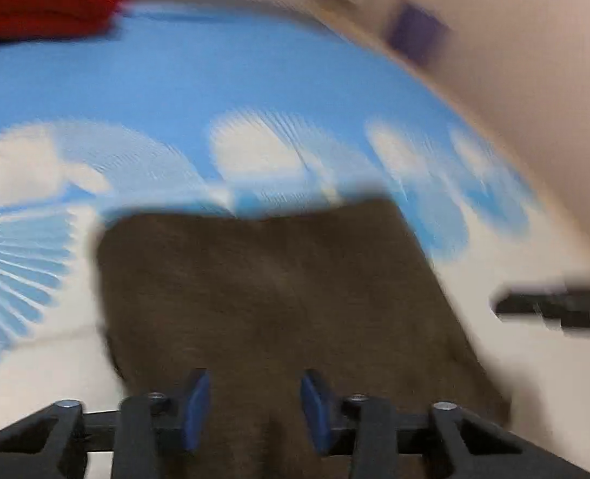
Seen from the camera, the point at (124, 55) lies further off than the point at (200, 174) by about 16.3 centimeters.
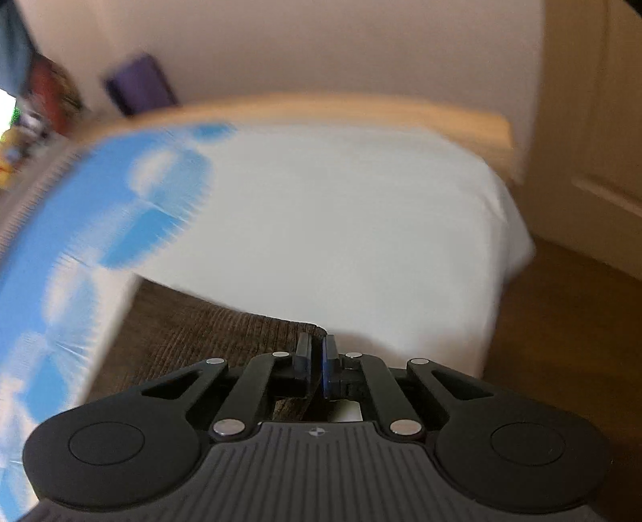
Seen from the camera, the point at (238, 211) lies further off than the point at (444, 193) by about 6.3 centimeters.
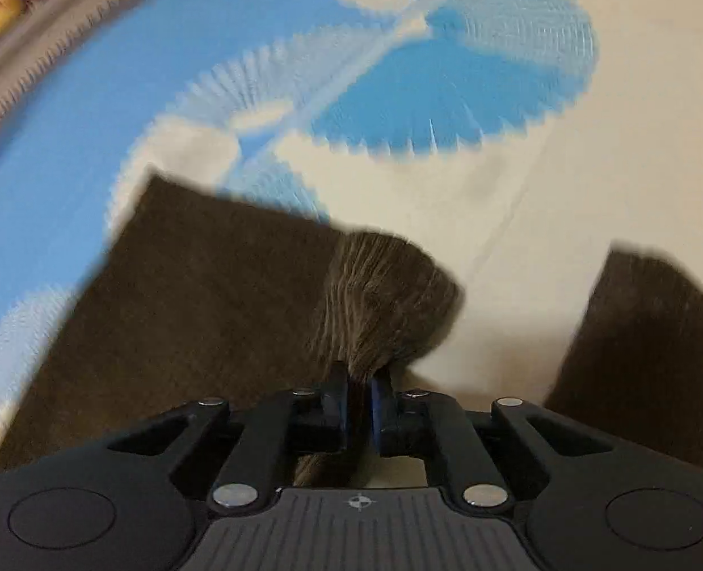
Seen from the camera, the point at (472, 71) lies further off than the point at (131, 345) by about 5.0 centimeters.
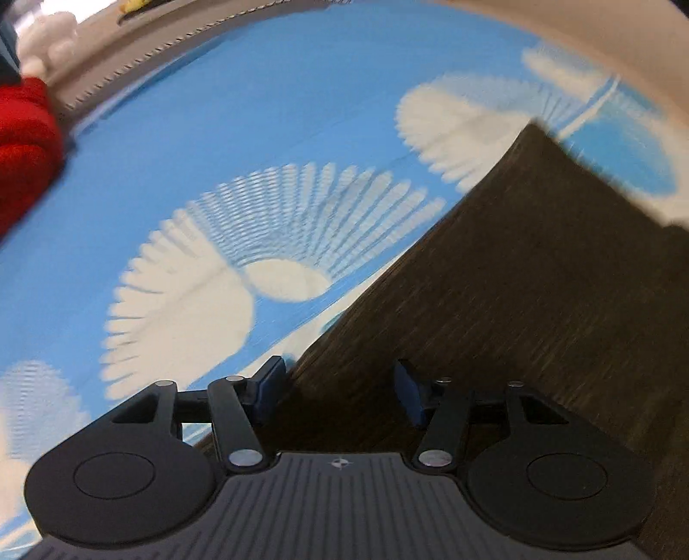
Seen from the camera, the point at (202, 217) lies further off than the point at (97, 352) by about 5.2 centimeters.
